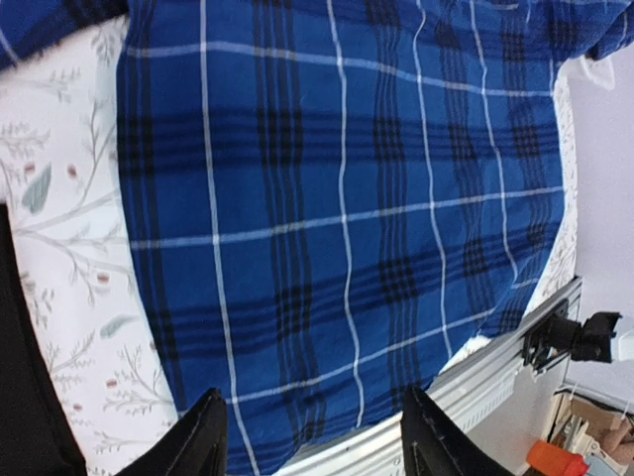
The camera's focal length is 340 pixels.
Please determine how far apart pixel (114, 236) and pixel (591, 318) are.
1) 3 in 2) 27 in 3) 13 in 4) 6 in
2)
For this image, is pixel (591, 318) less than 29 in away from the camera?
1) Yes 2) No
1)
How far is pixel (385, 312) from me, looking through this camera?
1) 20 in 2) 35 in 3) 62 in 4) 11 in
4)
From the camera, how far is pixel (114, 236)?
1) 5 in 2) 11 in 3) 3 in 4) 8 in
4)
